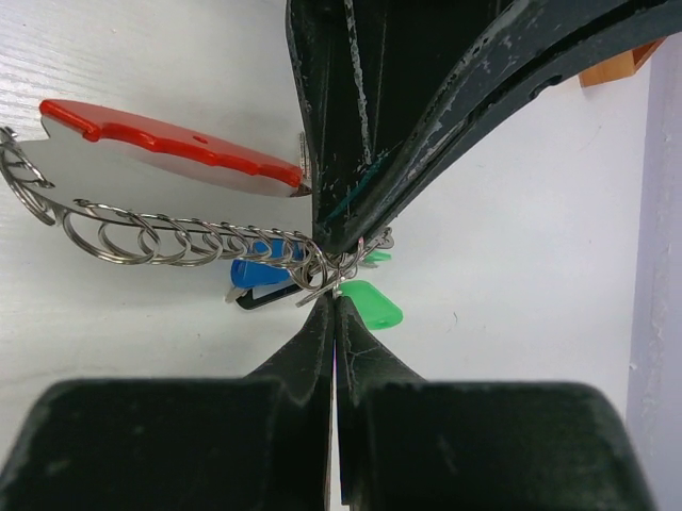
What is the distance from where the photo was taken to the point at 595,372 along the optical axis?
48.8 cm

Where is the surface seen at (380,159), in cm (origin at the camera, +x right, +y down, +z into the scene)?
(1.1, -2.7, 11.6)

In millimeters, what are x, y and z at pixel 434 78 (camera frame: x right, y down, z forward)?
(23, -43, 100)

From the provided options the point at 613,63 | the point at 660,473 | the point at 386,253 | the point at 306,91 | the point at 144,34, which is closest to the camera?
the point at 306,91

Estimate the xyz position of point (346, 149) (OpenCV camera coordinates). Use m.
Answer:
(0.002, -0.032, 0.124)

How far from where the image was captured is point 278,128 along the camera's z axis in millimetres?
222

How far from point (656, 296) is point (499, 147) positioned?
1.278 feet

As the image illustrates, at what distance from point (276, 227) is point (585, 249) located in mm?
384

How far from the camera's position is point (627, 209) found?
0.524 m

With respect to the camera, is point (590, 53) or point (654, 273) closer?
point (590, 53)

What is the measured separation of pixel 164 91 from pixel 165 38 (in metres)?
0.023

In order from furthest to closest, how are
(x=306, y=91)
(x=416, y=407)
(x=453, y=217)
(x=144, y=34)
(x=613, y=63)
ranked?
(x=613, y=63) > (x=453, y=217) > (x=144, y=34) > (x=306, y=91) > (x=416, y=407)

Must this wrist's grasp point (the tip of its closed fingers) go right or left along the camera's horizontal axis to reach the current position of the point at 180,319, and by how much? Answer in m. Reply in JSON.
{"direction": "left", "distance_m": 0.074}

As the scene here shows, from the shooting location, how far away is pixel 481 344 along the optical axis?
0.344m

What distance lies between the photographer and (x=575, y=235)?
1.445 feet

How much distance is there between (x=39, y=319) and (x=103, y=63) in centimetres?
10.8

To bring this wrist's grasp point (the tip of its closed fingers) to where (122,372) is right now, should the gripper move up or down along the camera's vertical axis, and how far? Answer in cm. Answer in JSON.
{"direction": "down", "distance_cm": 3.4}

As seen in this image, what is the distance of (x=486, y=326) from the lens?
1.140 feet

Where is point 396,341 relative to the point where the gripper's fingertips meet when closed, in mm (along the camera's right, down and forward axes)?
(40, 41, 134)

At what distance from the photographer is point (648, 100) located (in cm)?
55.0

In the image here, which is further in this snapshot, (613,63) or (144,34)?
(613,63)

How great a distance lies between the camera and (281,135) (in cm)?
22.3

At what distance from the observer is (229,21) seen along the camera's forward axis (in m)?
0.202

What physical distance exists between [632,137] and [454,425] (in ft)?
2.072

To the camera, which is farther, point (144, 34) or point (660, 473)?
point (660, 473)

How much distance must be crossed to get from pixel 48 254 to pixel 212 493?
0.568 ft

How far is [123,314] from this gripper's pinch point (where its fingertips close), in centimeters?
9.9
